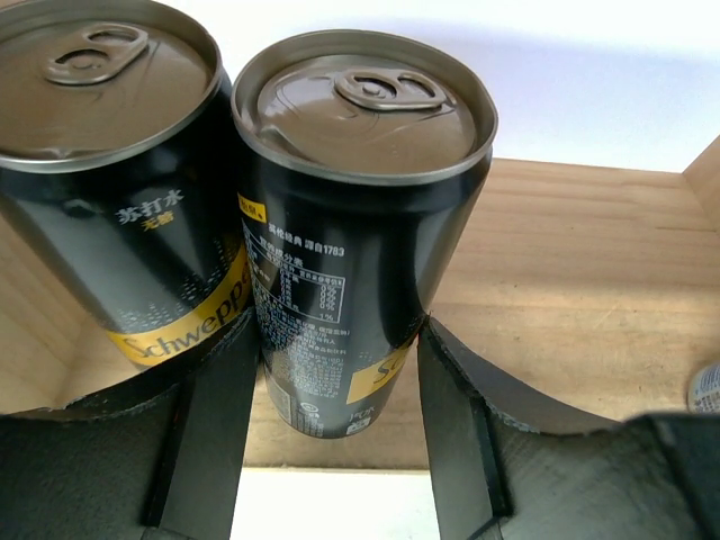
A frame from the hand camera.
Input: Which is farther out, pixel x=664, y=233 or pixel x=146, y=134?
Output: Pixel x=664, y=233.
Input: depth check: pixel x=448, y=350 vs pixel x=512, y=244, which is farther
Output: Pixel x=512, y=244.
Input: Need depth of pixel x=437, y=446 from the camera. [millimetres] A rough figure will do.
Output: Approximately 113 millimetres.
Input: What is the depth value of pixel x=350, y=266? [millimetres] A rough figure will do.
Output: Approximately 93 millimetres.
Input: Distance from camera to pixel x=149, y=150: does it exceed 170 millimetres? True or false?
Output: False.
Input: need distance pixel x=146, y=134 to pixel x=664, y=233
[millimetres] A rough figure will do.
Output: Approximately 307 millimetres.
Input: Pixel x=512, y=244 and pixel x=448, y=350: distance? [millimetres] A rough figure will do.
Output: Approximately 171 millimetres.
